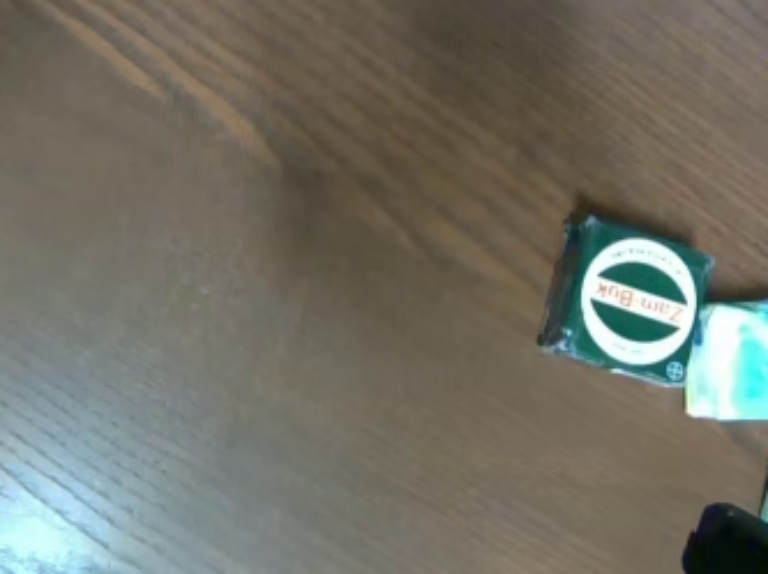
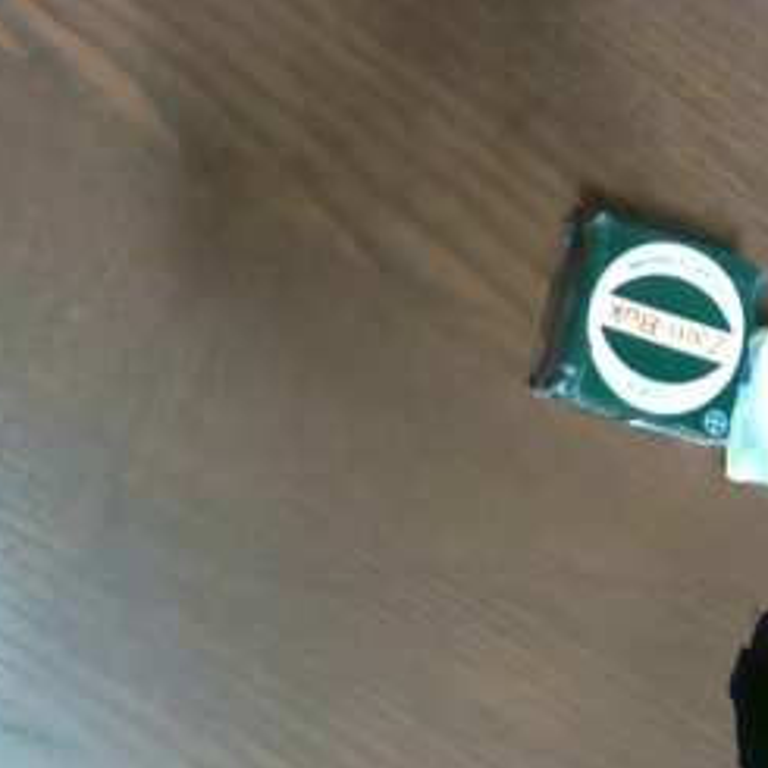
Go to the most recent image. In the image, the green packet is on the right.
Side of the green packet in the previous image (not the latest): right.
